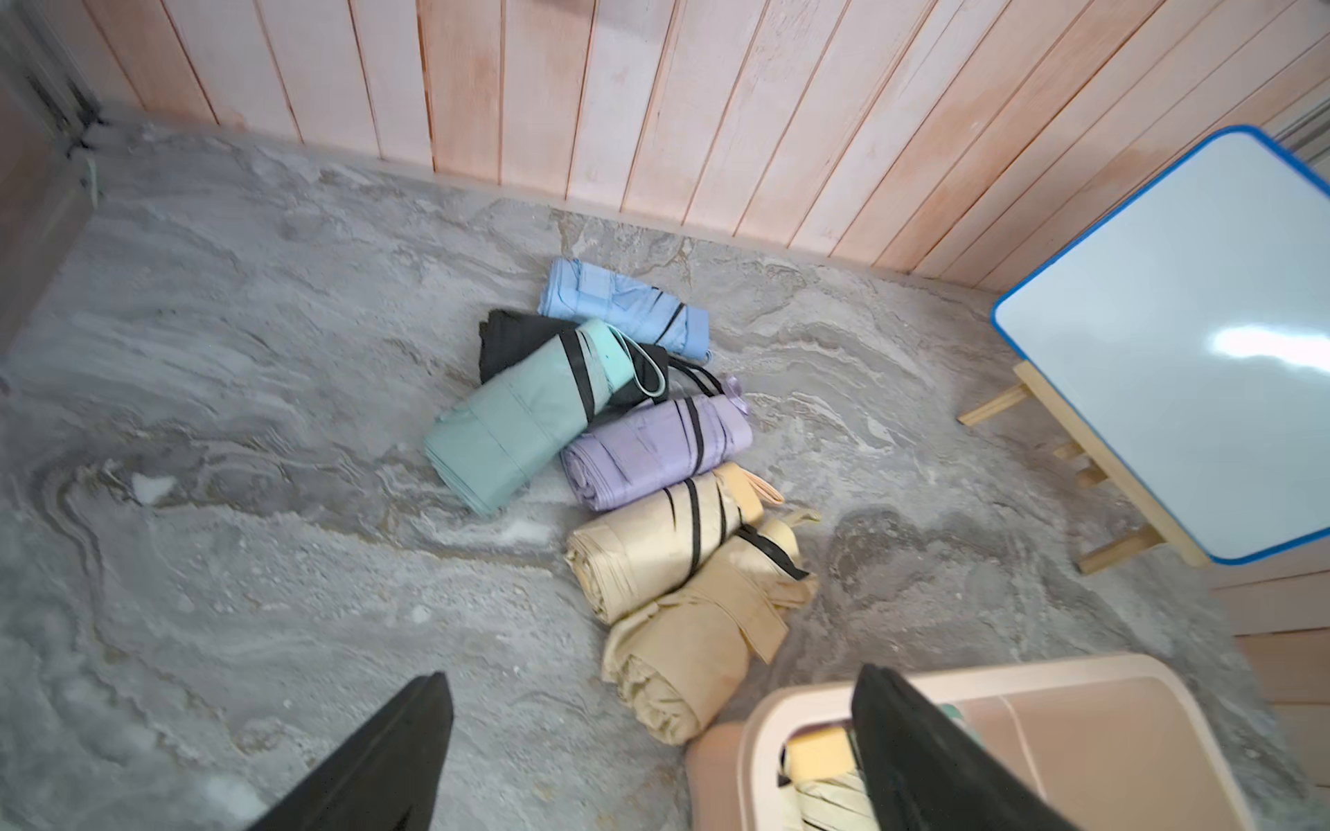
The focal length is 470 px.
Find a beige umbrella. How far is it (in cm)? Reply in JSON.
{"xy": [676, 650], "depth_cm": 28.1}
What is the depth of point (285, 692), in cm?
26.4
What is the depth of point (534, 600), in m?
0.32
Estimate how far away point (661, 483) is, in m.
0.35
